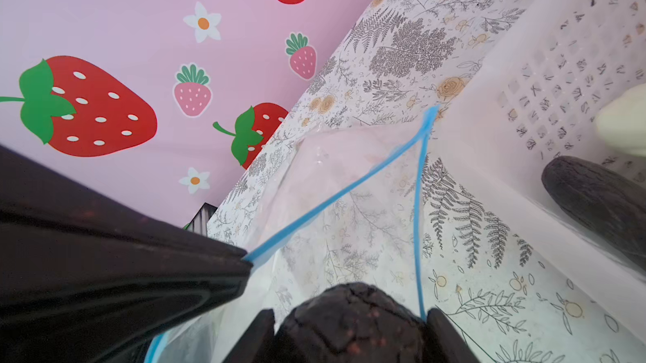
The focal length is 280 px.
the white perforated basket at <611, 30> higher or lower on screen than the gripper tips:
Higher.
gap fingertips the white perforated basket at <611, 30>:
22 cm.
